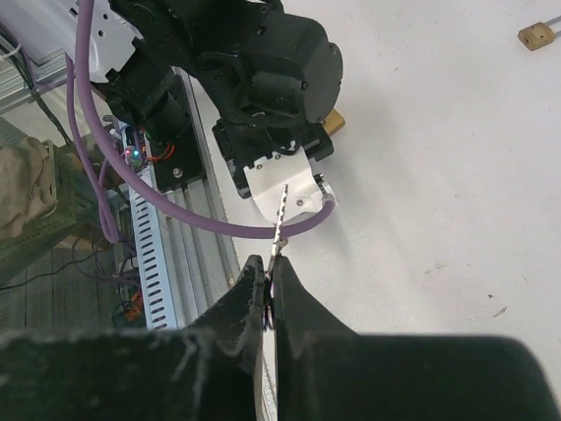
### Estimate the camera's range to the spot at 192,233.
That's 19.1in.

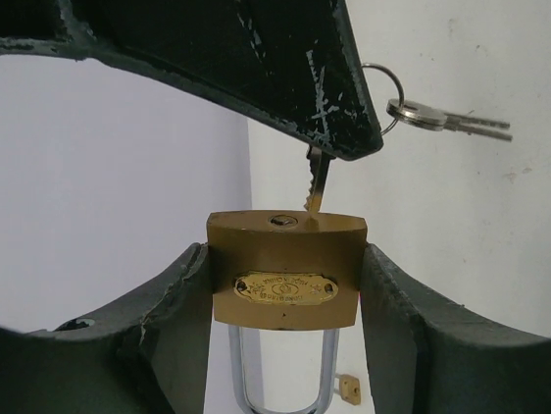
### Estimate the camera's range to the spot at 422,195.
That's 14.6in.

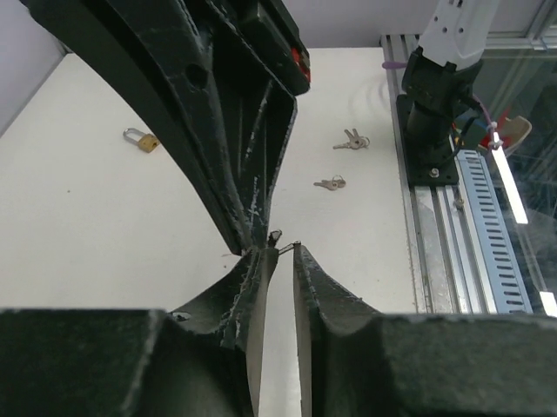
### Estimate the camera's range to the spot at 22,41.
That's 27.3in.

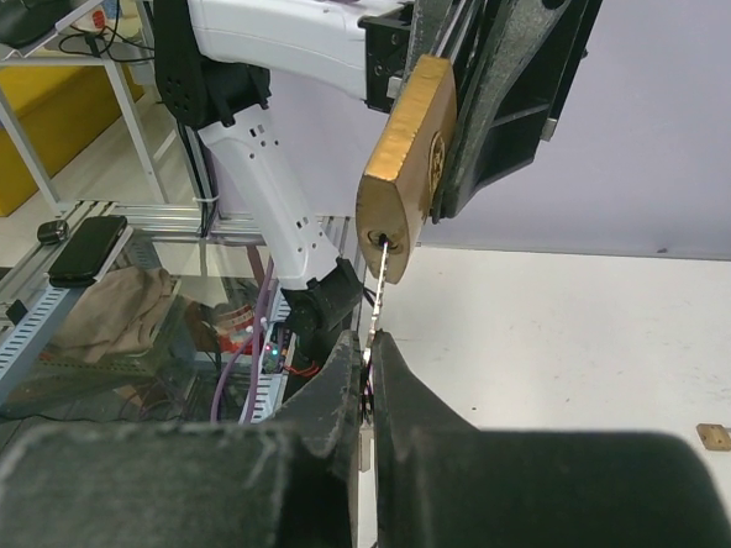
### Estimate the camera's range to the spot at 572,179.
That's 31.5in.

